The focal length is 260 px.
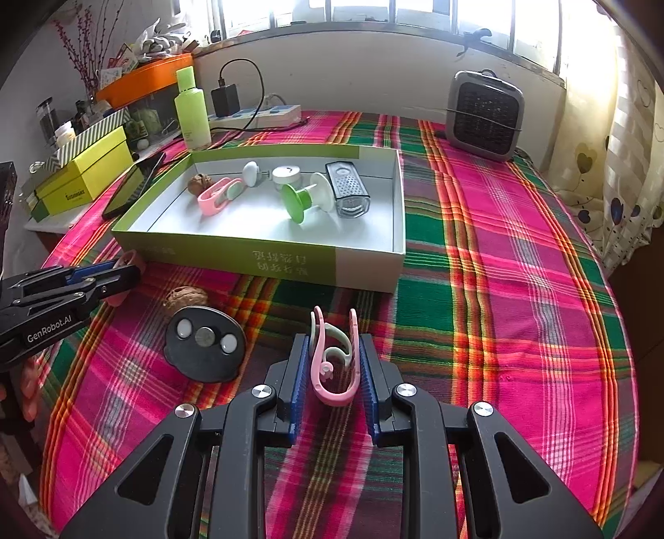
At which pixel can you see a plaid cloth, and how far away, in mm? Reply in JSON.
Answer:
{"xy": [497, 290], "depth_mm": 155}

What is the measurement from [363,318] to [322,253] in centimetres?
4.4

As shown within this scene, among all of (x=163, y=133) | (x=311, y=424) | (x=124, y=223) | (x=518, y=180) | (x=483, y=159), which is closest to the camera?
(x=311, y=424)

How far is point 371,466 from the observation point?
3.74 inches

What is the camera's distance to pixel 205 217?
21.7cm

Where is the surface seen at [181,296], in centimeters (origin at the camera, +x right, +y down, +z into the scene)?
(-8.5, 1.0, 12.8)

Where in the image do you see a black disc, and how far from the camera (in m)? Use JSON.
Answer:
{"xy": [206, 343], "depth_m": 0.116}

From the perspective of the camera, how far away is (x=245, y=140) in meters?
0.350

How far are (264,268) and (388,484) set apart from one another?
0.469ft

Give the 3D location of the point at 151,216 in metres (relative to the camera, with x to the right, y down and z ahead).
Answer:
(-0.185, -0.064, 0.211)

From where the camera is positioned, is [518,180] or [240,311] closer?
[240,311]

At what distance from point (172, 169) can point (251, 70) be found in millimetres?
458

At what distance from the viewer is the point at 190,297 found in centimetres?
13.0

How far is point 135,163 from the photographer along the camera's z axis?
39.2 centimetres

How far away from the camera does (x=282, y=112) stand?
0.370 meters

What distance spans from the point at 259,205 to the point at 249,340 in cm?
13.4

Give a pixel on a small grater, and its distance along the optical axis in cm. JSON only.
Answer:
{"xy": [347, 188], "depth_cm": 19.2}

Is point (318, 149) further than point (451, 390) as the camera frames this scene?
Yes

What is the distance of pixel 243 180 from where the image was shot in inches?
9.87

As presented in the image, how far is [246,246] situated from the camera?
0.478 ft

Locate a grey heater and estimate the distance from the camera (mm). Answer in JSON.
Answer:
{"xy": [486, 114], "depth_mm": 256}
